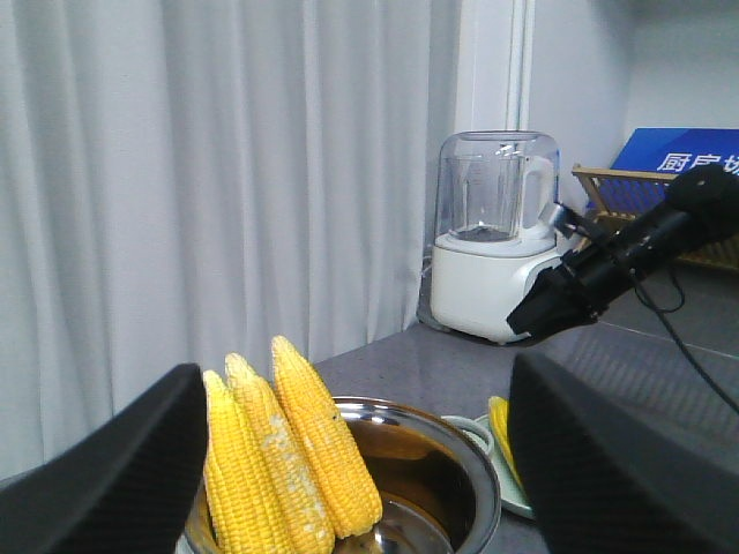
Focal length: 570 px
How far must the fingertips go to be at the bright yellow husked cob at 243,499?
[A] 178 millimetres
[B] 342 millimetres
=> B
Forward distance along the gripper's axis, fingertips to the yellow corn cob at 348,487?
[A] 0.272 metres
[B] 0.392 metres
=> A
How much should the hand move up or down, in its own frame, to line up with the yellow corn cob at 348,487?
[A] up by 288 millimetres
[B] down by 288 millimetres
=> B
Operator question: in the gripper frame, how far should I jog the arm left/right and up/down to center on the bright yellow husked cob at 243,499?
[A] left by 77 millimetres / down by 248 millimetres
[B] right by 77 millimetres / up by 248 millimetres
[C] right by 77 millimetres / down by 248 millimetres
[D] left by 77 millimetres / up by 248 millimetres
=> A
